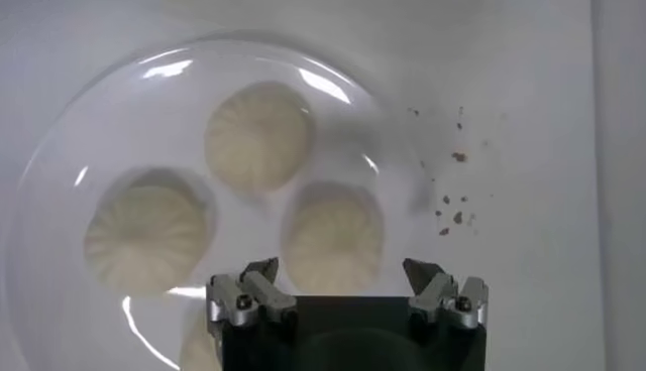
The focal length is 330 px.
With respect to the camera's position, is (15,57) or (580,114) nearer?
(15,57)

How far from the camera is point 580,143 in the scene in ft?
1.039

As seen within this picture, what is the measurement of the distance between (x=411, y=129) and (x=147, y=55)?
232 mm

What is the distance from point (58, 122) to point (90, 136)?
0.039 m

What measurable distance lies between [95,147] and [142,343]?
15.4cm

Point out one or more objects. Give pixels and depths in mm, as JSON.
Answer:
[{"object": "plate", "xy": [102, 131], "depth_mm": 246}]

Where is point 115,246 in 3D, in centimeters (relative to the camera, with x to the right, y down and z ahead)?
(-16.2, 4.6, 25.2)

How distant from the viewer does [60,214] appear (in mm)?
240

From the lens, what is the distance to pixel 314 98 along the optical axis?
0.902 ft

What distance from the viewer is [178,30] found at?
0.273 m

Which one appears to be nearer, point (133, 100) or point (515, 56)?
point (133, 100)

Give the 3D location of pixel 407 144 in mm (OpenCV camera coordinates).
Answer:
(68, -36, 280)

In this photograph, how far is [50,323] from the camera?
23.6 cm

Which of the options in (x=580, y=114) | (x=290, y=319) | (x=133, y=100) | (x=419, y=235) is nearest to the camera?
(x=290, y=319)

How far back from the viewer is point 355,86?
10.71 inches

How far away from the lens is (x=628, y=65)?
0.286m

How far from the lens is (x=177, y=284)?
26.0cm

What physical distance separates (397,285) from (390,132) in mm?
132
